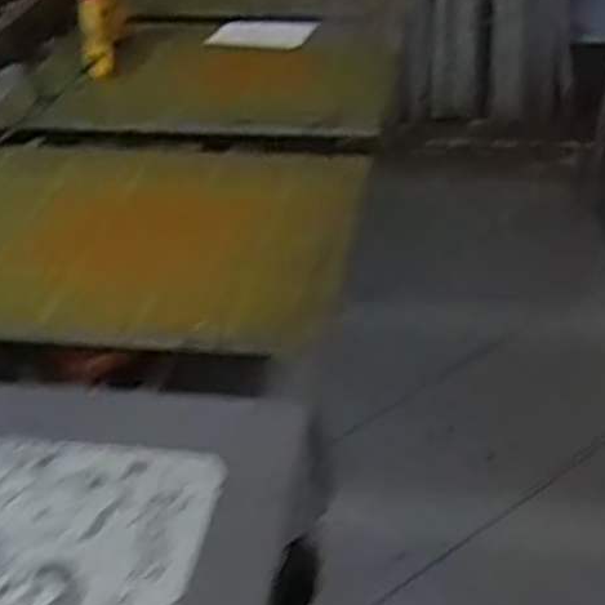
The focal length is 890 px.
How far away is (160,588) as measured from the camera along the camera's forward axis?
26.12 inches

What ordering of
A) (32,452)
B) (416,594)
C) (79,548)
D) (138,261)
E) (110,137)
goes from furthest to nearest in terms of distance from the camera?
(416,594), (110,137), (138,261), (32,452), (79,548)

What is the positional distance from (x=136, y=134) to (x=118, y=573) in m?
0.817

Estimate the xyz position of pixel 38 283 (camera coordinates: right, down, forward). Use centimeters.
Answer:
(-31.9, -2.3, 109.9)

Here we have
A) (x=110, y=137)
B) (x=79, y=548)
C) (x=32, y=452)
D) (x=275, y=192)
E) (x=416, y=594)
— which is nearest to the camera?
(x=79, y=548)

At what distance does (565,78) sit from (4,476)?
2233 millimetres

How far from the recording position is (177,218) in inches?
40.20

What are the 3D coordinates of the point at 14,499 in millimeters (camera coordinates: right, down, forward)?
(-235, 162, 743)

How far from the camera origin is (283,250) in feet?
3.132

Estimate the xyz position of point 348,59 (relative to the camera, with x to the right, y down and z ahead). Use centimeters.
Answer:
(7.7, -40.0, 147.4)

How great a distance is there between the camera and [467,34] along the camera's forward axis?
8.232 feet

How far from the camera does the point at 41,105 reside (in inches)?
54.34

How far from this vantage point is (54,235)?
3.659 ft

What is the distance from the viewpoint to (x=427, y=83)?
8.549ft

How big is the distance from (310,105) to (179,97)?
247 millimetres

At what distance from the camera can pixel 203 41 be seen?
1.489 meters

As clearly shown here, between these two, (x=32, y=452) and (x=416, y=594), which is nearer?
(x=32, y=452)

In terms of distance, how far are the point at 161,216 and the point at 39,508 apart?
0.404 metres

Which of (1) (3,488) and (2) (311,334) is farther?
(2) (311,334)

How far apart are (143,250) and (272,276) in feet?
0.553

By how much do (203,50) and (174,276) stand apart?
1.969ft

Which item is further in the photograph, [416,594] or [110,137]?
[416,594]

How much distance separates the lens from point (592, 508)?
1.671m
